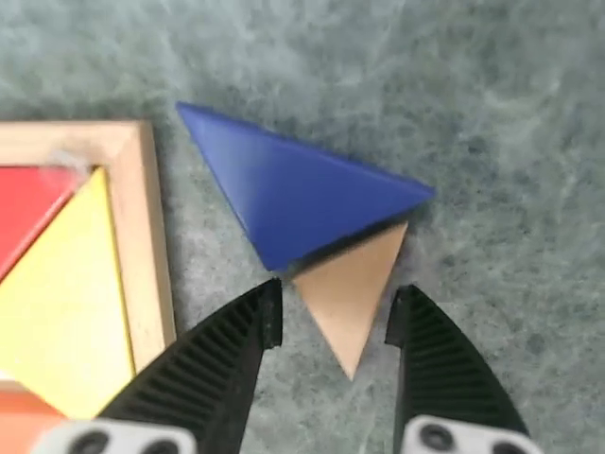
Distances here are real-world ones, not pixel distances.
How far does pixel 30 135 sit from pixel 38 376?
7.4cm

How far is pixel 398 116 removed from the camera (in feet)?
0.360

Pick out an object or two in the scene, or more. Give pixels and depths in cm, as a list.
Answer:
- tan triangle (350, 283): 12.0 cm
- dark blue triangle (294, 195): 10.9 cm

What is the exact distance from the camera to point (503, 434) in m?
0.075

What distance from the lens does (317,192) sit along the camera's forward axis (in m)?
0.109

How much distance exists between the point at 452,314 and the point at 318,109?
70 millimetres

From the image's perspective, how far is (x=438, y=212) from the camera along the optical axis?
4.58 inches

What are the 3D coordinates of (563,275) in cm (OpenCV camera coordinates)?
(7.1, 1.4, 12.0)

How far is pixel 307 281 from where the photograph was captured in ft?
0.397

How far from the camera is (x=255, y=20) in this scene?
10.5 centimetres

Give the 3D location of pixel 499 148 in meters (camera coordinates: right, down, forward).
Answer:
(0.049, -0.020, 0.111)

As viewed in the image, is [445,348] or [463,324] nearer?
[445,348]

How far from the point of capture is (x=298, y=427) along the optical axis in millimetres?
140

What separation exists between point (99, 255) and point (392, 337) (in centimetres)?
8.2

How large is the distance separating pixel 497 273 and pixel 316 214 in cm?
5.5

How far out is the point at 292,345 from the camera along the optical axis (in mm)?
131

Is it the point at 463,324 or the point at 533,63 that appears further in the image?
the point at 463,324
